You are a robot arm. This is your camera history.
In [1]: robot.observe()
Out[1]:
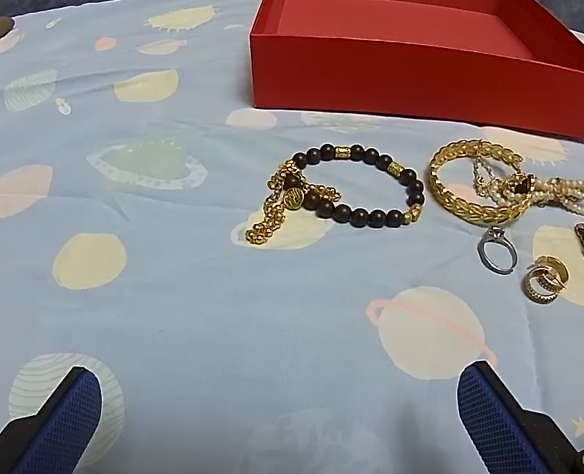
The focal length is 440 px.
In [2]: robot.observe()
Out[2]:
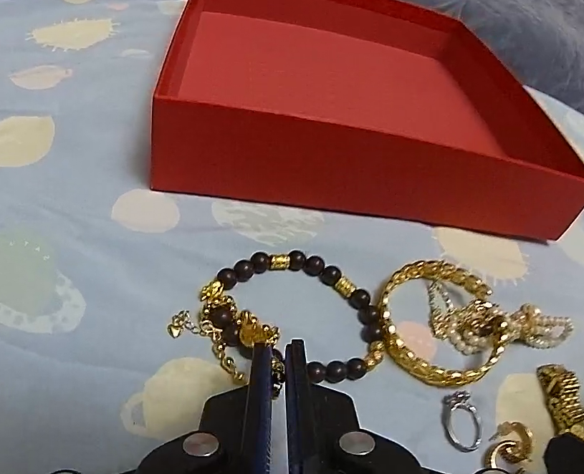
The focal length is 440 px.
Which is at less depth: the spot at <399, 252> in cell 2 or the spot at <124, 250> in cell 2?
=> The spot at <124, 250> in cell 2
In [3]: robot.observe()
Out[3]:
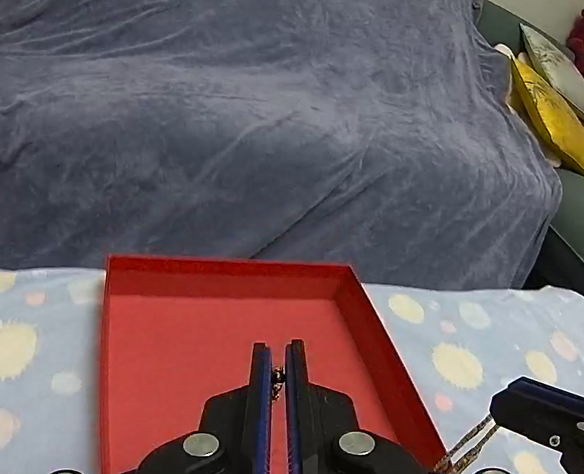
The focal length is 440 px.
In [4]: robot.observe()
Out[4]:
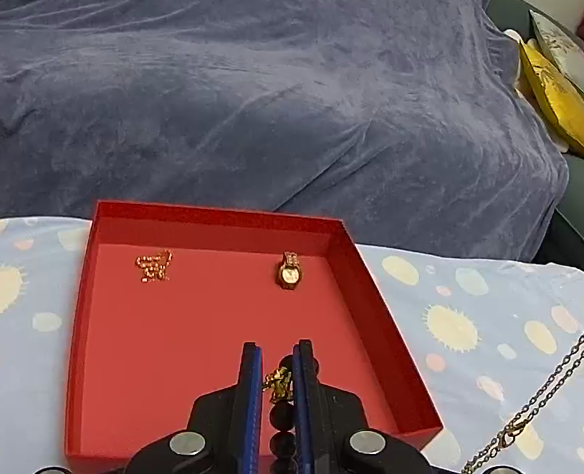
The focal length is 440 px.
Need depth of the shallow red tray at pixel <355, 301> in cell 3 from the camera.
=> 434 millimetres
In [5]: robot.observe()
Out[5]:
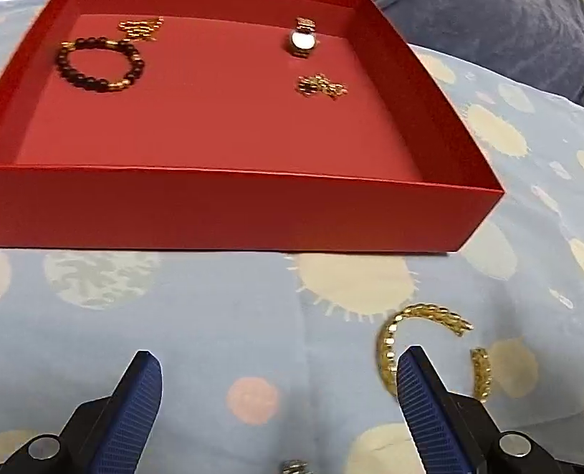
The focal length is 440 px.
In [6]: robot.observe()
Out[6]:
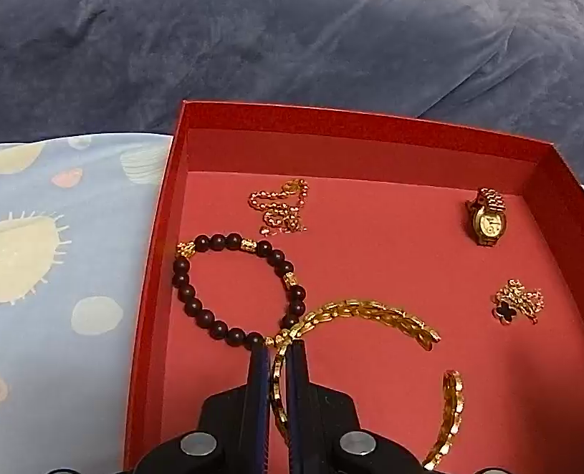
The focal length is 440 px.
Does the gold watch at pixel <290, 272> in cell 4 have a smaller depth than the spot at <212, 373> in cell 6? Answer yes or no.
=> No
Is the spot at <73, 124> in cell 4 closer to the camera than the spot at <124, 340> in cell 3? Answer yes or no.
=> No
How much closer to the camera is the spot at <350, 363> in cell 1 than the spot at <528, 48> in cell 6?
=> 503 millimetres
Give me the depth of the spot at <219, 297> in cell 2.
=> 163 millimetres
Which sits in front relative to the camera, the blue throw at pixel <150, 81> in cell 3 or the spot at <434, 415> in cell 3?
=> The spot at <434, 415> in cell 3
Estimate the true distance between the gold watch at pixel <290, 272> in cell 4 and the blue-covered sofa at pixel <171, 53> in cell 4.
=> 663 millimetres
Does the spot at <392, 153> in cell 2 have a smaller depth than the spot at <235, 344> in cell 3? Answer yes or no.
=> Yes
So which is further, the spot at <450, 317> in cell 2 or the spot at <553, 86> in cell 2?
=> The spot at <553, 86> in cell 2
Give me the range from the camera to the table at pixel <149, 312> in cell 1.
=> 167 millimetres
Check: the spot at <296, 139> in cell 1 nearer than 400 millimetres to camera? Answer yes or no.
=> Yes
